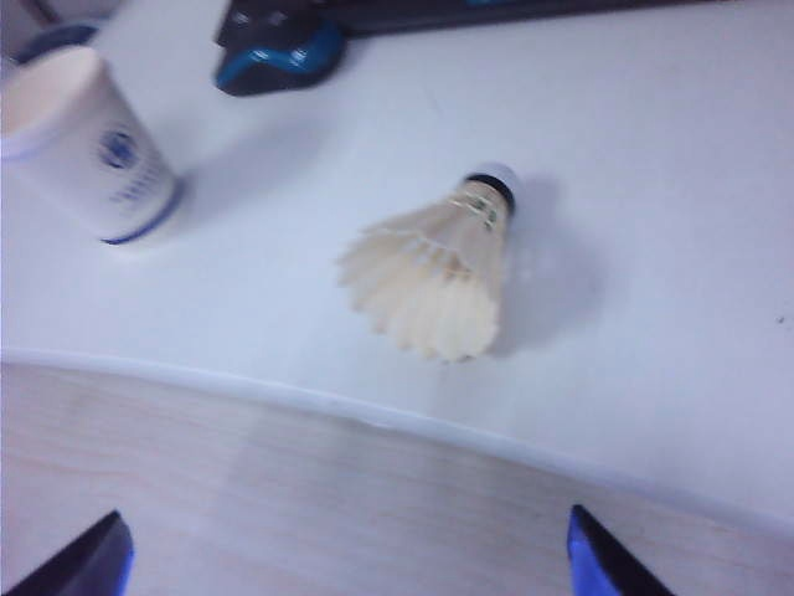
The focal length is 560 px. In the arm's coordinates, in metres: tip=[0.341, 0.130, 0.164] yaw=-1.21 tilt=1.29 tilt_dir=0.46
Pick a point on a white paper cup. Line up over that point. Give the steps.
White paper cup: pixel (76, 143)
Spot straight below the gripper: below the picture
Gap right in the picture ≈ -0.157 m
Gap up in the picture ≈ 0.188 m
Picture right, in the arm's axes = (cos(yaw), sin(yaw)) = (cos(-1.21), sin(-1.21)) = (0.353, -0.936)
Picture up, in the arm's axes = (-sin(yaw), cos(yaw)) = (0.936, 0.353)
Move = gap right × picture right + gap up × picture up = -0.157 × (0.353, -0.936) + 0.188 × (0.936, 0.353) = (0.121, 0.213) m
Target = tip + move = (0.341, 0.130) + (0.121, 0.213) = (0.462, 0.343) m
Length of the move = √(0.121² + 0.213²) = 0.245 m
Lined up already (within 0.02 m)? 0.245 ≥ 0.02, so no
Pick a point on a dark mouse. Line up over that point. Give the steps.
Dark mouse: pixel (288, 50)
Spot straight below the gripper: below the picture
Gap right in the picture ≈ -0.092 m
Gap up in the picture ≈ 0.322 m
Picture right, in the arm's axes = (cos(yaw), sin(yaw)) = (cos(-1.21), sin(-1.21)) = (0.353, -0.936)
Picture up, in the arm's axes = (-sin(yaw), cos(yaw)) = (0.936, 0.353)
Move = gap right × picture right + gap up × picture up = -0.092 × (0.353, -0.936) + 0.322 × (0.936, 0.353) = (0.269, 0.200) m
Target = tip + move = (0.341, 0.130) + (0.269, 0.200) = (0.610, 0.330) m
Length of the move = √(0.269² + 0.200²) = 0.335 m
Lined up already (within 0.02 m)? 0.335 ≥ 0.02, so no
